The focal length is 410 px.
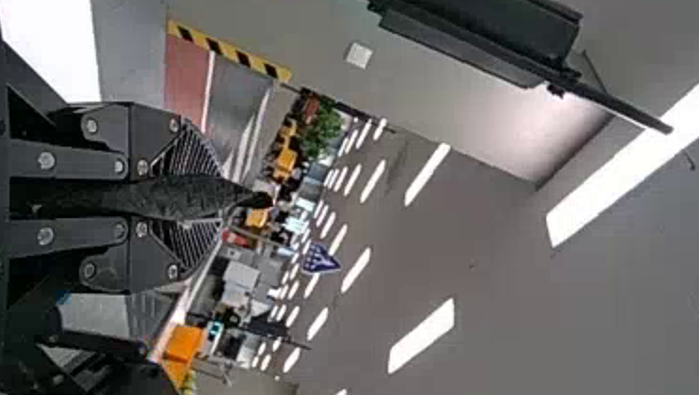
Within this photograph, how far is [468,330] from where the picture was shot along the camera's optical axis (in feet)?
10.26

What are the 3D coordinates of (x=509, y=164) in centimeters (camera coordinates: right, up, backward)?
(109.3, 22.6, -277.8)

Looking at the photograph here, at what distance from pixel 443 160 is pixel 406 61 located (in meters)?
2.83

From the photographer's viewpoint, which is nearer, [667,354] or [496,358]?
[667,354]

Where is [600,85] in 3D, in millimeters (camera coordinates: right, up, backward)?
(1613, 723, -2600)

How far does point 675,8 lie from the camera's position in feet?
7.42

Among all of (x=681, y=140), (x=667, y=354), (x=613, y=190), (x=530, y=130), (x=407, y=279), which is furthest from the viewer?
(x=407, y=279)

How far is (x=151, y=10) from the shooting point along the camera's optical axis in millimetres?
2314

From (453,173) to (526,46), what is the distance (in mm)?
3101

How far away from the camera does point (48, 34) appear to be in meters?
0.49

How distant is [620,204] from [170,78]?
2.94 meters

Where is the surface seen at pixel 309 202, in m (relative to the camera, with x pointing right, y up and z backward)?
(-1.036, -0.123, -10.690)

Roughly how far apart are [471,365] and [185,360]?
1925 mm

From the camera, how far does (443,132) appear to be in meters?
2.69

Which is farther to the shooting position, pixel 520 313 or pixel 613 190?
pixel 520 313

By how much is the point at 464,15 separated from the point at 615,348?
1.61 meters

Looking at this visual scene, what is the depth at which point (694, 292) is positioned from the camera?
5.211ft

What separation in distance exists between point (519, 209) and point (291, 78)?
1.90m

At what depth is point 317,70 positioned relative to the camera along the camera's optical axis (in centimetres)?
253.1

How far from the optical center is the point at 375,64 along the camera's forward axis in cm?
245.0

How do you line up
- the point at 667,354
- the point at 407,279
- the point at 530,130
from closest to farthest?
the point at 667,354
the point at 530,130
the point at 407,279

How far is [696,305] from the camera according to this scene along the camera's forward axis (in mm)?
1564

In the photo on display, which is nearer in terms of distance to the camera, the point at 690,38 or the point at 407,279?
the point at 690,38
